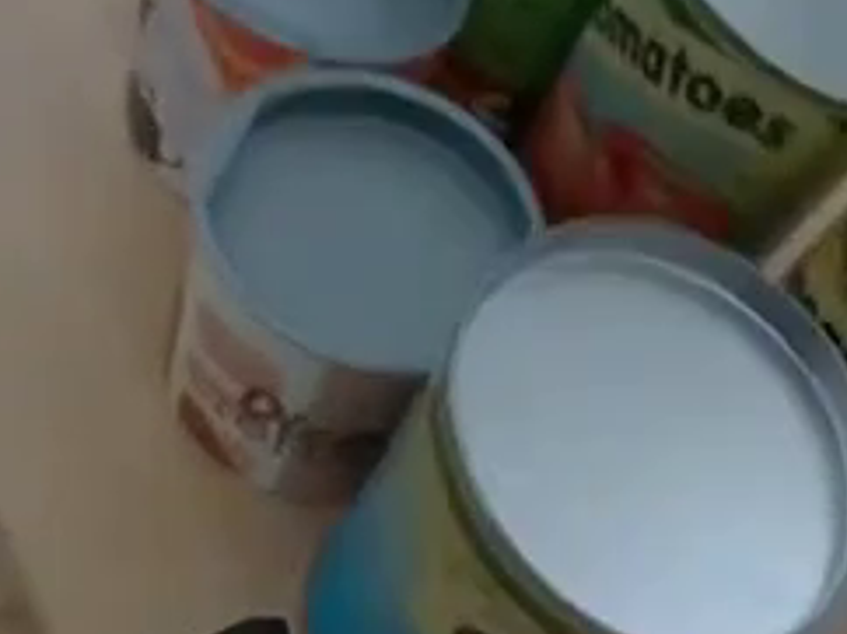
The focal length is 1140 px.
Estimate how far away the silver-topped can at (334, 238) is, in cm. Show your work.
Physical size ~ 8.1 cm
Endpoints: (196, 438), (434, 96)
Apparent size = sqrt((434 - 196)**2 + (438 - 96)**2) = 417 px
Distance from the camera = focal length * physical size / apparent size = 1140 * 8.1 / 417 = 22.1 cm
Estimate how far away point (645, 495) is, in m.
0.150
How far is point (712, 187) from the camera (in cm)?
22.6
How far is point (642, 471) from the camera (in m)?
0.152
